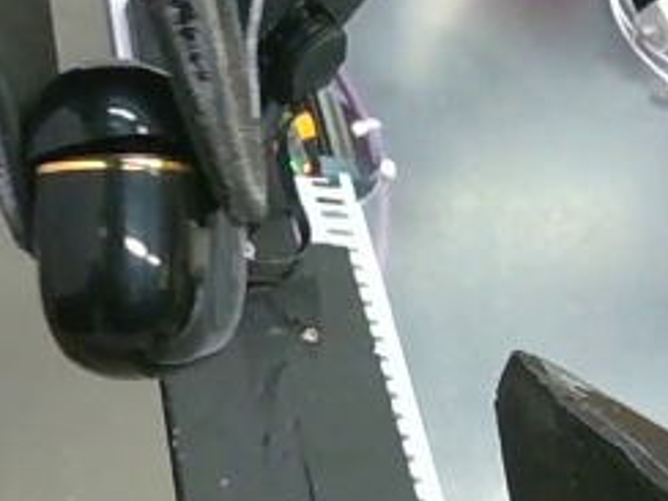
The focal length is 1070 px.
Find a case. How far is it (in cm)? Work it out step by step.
Position in the image: (116, 220)
Endpoints: (91, 67), (170, 369)
Span in the image = sqrt((170 - 91)^2 + (369 - 67)^2) = 312 px
Physical span: about 4.3 cm
Depth = focal length * physical span / span in the image = 1070 * 4.3 / 312 = 14.7 cm
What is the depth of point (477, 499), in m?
0.506
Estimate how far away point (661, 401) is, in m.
0.581
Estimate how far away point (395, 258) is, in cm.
57.7
